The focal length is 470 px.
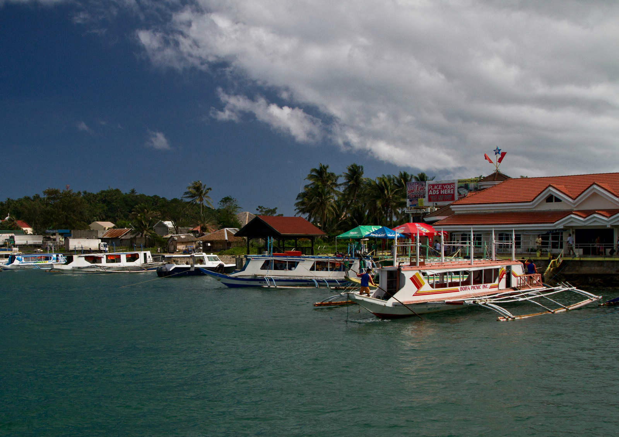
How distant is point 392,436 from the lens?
1038 cm

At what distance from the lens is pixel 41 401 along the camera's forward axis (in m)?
12.6

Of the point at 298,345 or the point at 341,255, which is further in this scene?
the point at 341,255

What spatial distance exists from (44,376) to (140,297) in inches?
690

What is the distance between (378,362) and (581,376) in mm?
5877

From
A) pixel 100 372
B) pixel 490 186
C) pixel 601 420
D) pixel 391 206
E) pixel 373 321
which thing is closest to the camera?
pixel 601 420

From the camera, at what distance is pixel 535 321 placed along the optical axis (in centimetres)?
2108

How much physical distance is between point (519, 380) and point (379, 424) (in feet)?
16.6

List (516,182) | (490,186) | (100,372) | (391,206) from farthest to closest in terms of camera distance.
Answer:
(391,206) → (490,186) → (516,182) → (100,372)

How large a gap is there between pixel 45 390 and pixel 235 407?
5807mm

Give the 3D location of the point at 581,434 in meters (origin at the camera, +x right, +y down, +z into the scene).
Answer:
(5.95, 4.73, 10.34)

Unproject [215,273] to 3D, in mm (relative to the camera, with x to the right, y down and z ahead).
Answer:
(-7190, 4208, 36062)

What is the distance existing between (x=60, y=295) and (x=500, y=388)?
30.9m

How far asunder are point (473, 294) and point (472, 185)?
36.2m

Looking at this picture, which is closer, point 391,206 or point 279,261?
point 279,261

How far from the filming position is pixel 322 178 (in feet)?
225

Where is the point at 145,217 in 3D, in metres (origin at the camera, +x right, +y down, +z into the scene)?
(-26.16, -0.15, 75.44)

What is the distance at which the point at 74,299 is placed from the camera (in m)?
31.3

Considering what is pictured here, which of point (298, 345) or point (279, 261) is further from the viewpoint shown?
point (279, 261)

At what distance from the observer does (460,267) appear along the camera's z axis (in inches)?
905

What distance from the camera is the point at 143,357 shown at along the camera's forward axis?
16344 mm

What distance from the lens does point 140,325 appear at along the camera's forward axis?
2184 centimetres

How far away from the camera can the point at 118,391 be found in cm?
1310
